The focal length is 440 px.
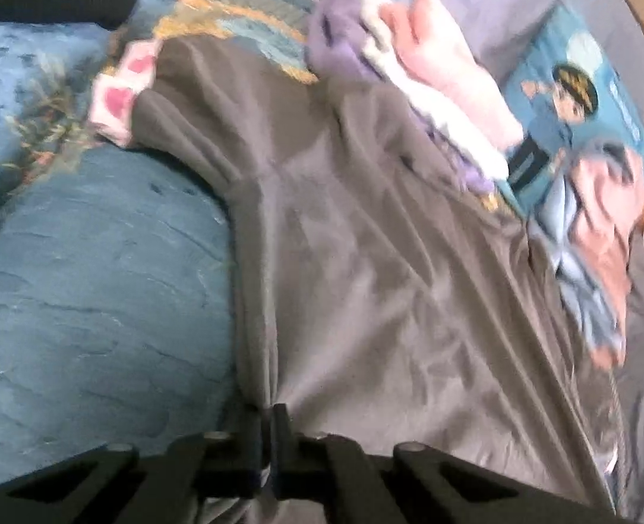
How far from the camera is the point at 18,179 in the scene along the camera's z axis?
0.727 feet

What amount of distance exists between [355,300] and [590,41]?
0.68m

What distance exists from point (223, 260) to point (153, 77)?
0.536ft

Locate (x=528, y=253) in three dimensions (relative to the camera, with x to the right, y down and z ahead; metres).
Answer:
(0.252, -0.015, 0.493)

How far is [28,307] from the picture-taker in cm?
16.4

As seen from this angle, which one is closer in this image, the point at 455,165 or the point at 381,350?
the point at 381,350

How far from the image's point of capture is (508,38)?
0.62 meters

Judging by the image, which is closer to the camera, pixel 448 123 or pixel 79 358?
pixel 79 358

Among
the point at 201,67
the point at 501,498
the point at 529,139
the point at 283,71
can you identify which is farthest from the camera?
the point at 529,139

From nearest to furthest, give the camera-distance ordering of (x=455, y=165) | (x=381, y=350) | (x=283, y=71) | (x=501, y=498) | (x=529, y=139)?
(x=501, y=498) < (x=381, y=350) < (x=283, y=71) < (x=455, y=165) < (x=529, y=139)

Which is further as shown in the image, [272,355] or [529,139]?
[529,139]

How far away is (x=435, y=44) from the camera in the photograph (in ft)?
1.20

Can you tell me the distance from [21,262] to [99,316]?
53 mm

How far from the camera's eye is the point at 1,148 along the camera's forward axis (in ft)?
0.67

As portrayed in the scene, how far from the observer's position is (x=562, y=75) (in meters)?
0.58

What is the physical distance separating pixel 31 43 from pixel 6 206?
0.12 meters

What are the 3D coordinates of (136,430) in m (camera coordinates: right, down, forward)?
(-0.074, 0.068, 0.158)

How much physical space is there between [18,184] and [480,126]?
0.41m

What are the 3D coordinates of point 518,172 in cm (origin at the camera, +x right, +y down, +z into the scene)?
(30.0, -13.8, 61.2)

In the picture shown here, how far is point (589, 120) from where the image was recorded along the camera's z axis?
23.33 inches

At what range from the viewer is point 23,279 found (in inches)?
6.74

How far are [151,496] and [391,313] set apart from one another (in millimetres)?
221

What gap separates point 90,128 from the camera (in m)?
0.26
